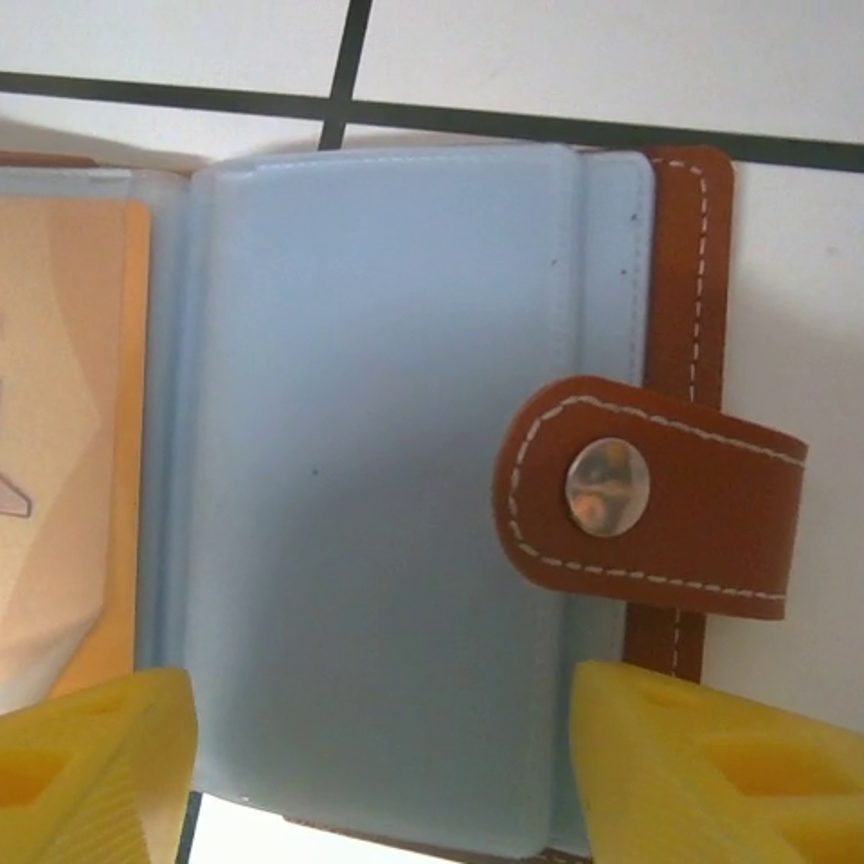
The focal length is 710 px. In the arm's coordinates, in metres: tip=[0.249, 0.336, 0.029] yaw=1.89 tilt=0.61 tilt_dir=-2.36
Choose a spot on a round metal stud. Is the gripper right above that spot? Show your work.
Round metal stud: at (612, 513)
Where the gripper would land: (394, 690)
Gap right in the image ≈ 0.029 m
Gap up in the image ≈ 0.025 m
Image right, in the arm's axes = (cos(yaw), sin(yaw)) = (cos(1.89), sin(1.89)) = (-0.314, 0.949)
Image up, in the arm's axes = (-sin(yaw), cos(yaw)) = (-0.949, -0.314)
Move = gap right × image right + gap up × image up = 0.029 × (-0.314, 0.949) + 0.025 × (-0.949, -0.314) = (-0.033, 0.020) m
New position = tip + move = (0.249, 0.336) + (-0.033, 0.020) = (0.216, 0.356) m
Distance to move = √((-0.033)² + 0.020²) = 0.039 m
Lined up (within 0.02 m)? 0.039 ≥ 0.02, so no
